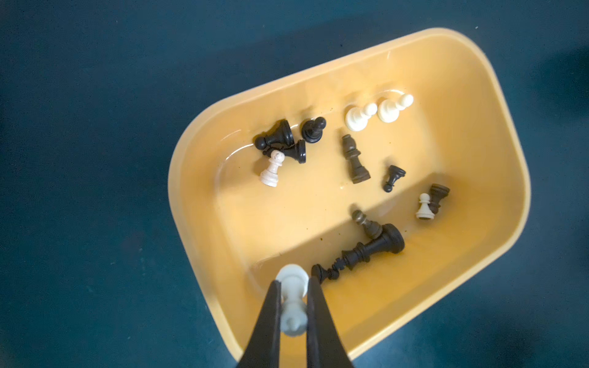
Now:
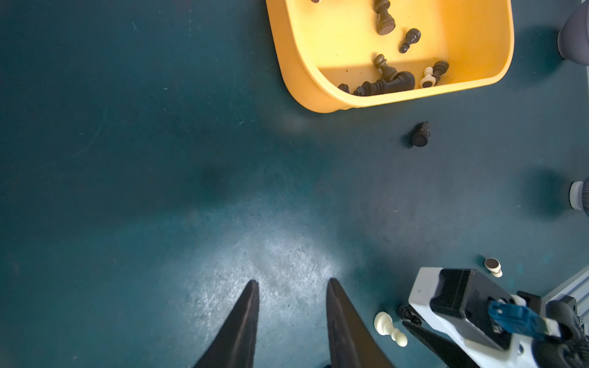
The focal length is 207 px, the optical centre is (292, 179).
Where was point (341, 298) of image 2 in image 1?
on the gripper
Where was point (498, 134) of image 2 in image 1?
[536, 226]
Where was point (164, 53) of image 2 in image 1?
[122, 304]
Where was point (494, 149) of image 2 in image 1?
[534, 247]
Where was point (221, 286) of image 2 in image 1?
out of view
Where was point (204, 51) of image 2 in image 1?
[161, 284]
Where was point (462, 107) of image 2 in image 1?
hidden
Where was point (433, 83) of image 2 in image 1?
[431, 219]
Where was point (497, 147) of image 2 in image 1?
[537, 242]
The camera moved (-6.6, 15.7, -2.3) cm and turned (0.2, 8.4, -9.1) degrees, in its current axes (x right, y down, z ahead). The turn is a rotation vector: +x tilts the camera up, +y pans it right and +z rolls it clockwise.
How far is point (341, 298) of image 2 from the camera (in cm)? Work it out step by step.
In image 1: it moves with the camera, so can't triangulate
Depth by eye ≈ 8.1 cm
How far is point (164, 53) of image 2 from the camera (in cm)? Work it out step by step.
In image 1: (122, 304)
Lens distortion: small, but non-square pixels can throw off triangulation
Depth by eye ≈ 15.8 cm
